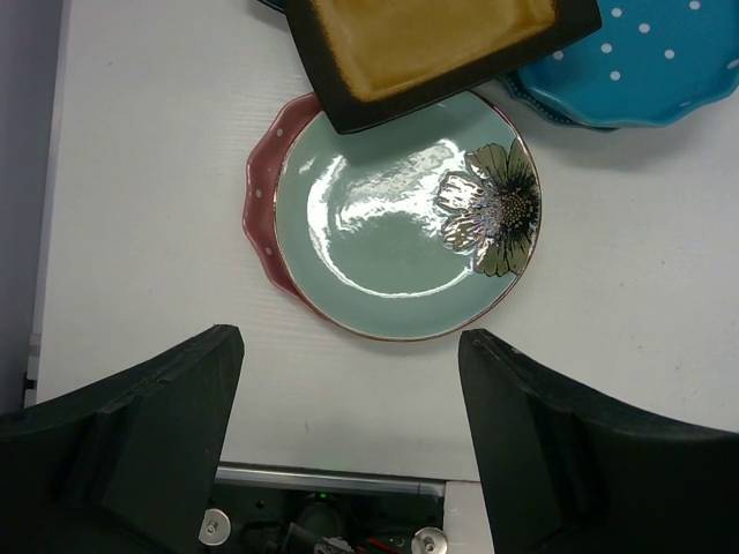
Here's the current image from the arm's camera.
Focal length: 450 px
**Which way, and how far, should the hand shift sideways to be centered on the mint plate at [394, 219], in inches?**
right: 1

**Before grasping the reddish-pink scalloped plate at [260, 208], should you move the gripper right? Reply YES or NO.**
NO.

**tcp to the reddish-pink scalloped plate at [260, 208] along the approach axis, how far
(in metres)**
0.18

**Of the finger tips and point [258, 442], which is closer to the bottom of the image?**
Point [258, 442].

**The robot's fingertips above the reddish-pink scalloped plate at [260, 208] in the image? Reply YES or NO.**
NO.

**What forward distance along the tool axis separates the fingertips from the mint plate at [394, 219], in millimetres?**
176

